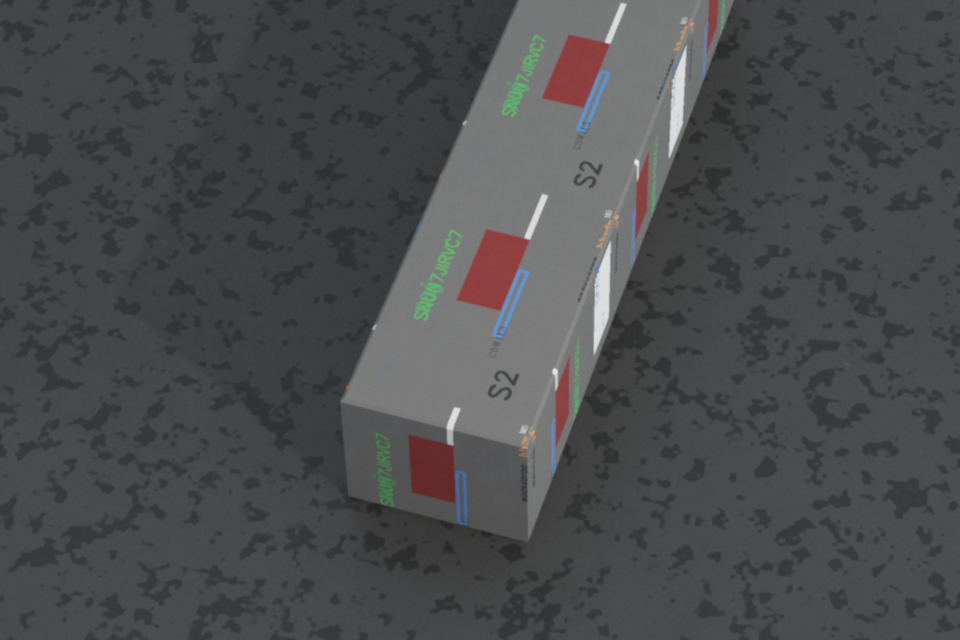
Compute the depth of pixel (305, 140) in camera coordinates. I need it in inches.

31.0 inches

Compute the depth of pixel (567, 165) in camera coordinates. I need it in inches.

28.7 inches

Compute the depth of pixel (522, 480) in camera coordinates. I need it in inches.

27.1 inches

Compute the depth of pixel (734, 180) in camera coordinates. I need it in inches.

30.5 inches

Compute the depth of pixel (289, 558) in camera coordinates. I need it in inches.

27.8 inches

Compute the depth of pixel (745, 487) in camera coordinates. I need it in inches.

28.2 inches

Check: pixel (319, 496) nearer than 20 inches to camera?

no

